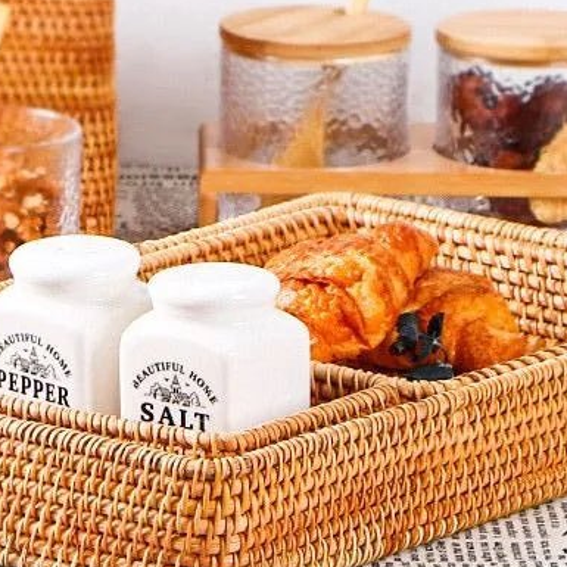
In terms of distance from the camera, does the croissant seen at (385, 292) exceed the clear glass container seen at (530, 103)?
no

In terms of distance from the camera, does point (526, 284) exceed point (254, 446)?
yes

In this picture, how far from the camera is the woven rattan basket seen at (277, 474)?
around 122cm

